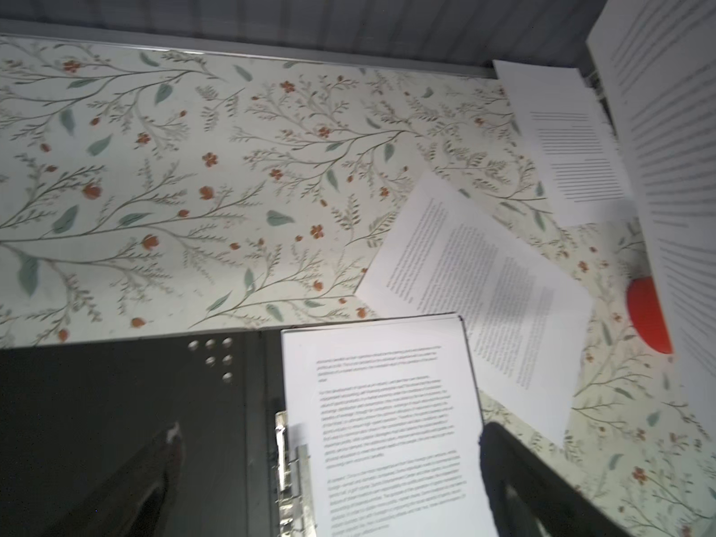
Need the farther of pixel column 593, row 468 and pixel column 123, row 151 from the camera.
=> pixel column 593, row 468
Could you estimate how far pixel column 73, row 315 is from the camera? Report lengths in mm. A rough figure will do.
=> 244 millimetres
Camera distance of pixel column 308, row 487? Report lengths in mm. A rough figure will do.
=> 255 millimetres
